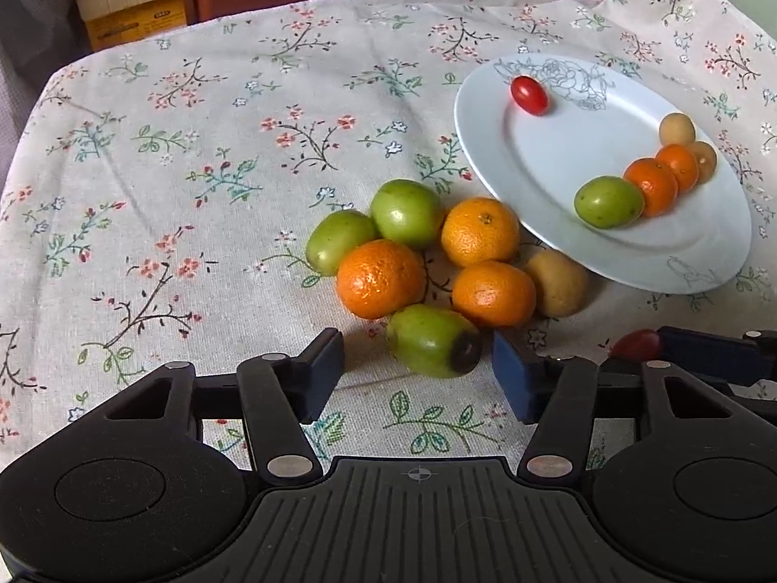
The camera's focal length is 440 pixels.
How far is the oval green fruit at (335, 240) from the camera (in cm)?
18.4
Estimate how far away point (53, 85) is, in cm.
23.8
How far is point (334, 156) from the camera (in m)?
0.23
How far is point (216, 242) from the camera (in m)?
0.19
